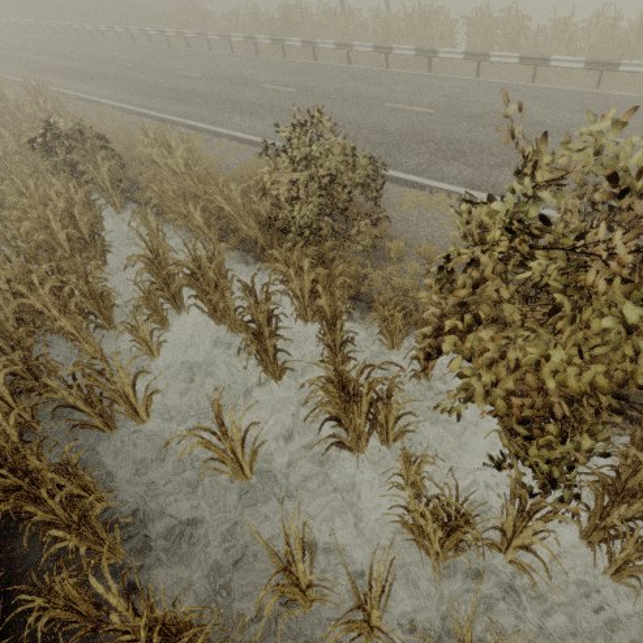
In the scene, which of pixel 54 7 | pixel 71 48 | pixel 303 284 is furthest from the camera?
pixel 54 7

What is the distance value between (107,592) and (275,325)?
4.19 metres

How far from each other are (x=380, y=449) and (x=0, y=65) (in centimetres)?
3378

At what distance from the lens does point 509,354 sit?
3625mm

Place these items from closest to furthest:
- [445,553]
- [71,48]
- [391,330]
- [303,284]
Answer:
[445,553]
[391,330]
[303,284]
[71,48]

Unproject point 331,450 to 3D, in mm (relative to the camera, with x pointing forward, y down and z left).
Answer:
(5856, 1796, -174)

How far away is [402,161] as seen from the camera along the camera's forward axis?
10.5m

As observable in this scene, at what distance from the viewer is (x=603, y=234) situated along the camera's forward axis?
9.77 feet

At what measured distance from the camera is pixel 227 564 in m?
5.03

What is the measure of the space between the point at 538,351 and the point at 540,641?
9.75ft

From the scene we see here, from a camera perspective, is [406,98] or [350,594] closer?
[350,594]

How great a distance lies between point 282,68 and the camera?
59.4 feet

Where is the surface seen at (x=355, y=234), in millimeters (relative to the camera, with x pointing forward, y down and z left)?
(8105, -1714, -698)

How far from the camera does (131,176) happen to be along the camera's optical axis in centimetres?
1194

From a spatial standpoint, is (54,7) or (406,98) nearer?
(406,98)

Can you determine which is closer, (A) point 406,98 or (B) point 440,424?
(B) point 440,424

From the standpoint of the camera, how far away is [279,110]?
561 inches

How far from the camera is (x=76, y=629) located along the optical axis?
4.79m

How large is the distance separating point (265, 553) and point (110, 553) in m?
1.72

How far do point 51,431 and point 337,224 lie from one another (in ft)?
20.0

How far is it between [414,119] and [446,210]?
4732mm
